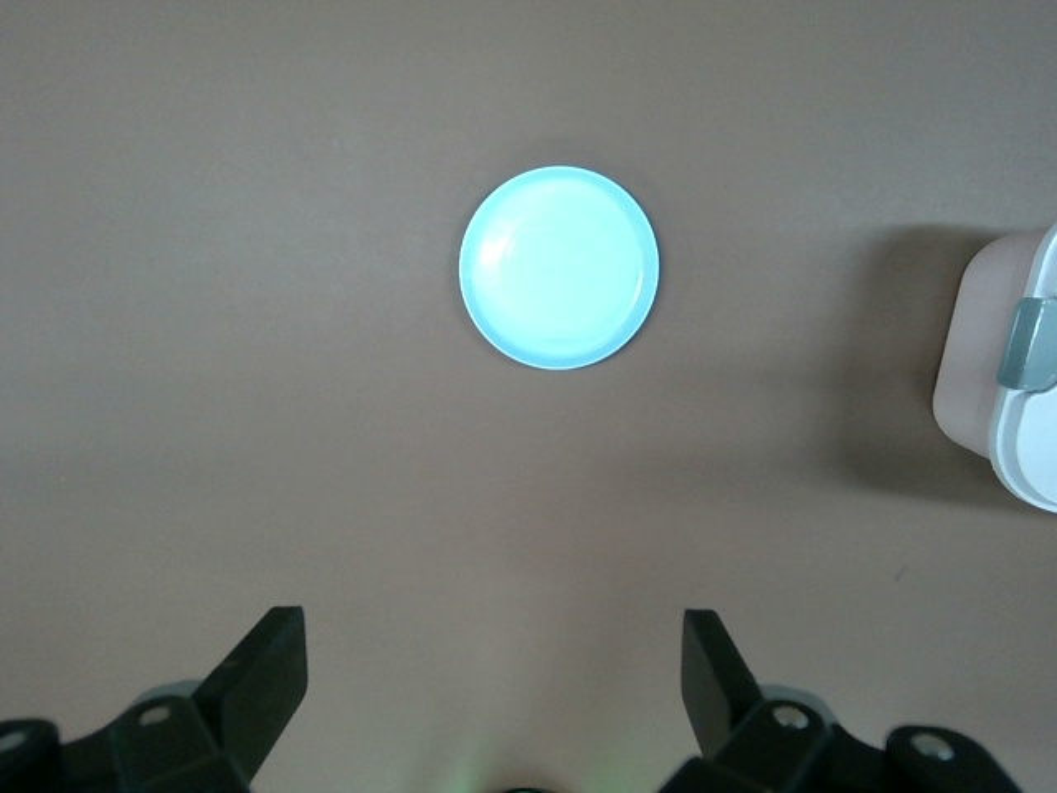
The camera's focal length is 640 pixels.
Grasp planning: width of the light blue plate? Use millimetres. No need to be exact. Tell me briefly.
=> roughly 185 mm
Depth reading at the light blue plate? Use millimetres. No need to be exact. Tell me briefly.
=> Depth: 606 mm.
